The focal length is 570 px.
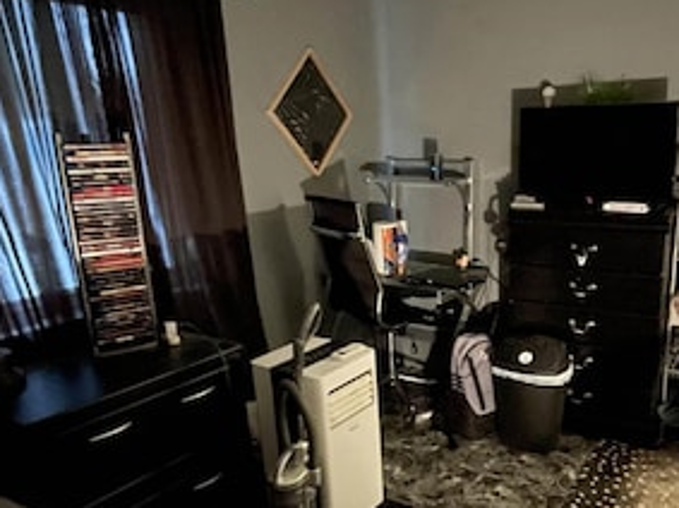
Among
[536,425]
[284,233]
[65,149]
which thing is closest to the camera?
[65,149]

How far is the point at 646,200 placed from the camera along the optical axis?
2466mm

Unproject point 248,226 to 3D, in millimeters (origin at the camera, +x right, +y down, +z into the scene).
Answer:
(-391, -108, 2932)

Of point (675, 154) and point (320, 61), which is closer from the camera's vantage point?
point (675, 154)

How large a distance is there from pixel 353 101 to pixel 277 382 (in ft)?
6.36

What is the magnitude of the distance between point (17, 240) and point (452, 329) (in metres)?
2.07

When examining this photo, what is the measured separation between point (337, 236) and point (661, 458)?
1.87 meters

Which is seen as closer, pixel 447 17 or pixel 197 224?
pixel 197 224

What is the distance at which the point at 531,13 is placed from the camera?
9.88 ft

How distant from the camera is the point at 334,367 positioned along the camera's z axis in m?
2.03

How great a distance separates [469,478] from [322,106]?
208cm

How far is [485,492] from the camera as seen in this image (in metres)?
2.29

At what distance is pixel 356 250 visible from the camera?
270 centimetres

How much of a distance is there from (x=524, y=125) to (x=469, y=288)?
86 centimetres

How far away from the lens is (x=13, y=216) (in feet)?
7.16

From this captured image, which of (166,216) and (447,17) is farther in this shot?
(447,17)

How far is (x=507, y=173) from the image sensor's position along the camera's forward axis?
3194 millimetres

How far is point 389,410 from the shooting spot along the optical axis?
3.17m

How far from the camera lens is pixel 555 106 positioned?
2.77 m

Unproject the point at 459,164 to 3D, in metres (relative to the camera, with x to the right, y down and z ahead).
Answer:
(0.74, -0.51, 3.33)

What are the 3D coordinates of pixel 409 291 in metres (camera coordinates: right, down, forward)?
(0.40, 0.21, 3.04)

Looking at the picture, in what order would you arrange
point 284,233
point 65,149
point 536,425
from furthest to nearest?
point 284,233
point 536,425
point 65,149

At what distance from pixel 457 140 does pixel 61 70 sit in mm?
1956
